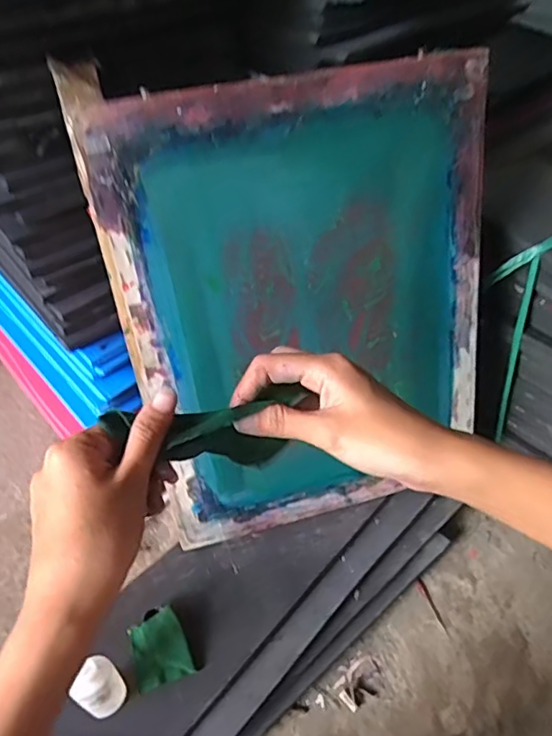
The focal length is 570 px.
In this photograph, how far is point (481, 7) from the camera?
0.667m

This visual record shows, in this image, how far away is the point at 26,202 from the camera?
0.526 meters

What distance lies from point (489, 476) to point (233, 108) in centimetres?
36.9

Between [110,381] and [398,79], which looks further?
[110,381]

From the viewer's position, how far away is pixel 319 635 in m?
0.629

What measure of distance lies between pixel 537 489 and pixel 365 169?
0.356 meters

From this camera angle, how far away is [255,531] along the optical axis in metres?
0.681

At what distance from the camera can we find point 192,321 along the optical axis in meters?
0.555

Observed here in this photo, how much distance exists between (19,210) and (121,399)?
0.702ft

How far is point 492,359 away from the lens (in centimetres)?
73.6

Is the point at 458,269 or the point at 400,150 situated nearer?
the point at 400,150

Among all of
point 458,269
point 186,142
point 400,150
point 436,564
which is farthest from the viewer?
point 436,564

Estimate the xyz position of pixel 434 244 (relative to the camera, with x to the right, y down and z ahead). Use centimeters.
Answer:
(16.1, -12.6, 58.4)

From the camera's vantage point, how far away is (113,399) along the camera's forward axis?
2.032 ft

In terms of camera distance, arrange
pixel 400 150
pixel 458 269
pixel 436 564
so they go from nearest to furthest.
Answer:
1. pixel 400 150
2. pixel 458 269
3. pixel 436 564

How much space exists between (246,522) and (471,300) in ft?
1.176

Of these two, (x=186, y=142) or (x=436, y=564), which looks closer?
(x=186, y=142)

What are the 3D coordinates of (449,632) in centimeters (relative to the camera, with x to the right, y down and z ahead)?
(20.5, 31.2, 67.7)

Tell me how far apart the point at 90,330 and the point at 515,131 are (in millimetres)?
777

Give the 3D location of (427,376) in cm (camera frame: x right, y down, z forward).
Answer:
(17.0, 0.9, 64.5)

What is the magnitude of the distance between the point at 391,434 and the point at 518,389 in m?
0.510

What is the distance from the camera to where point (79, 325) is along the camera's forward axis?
22.74 inches

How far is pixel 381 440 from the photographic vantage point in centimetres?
29.4
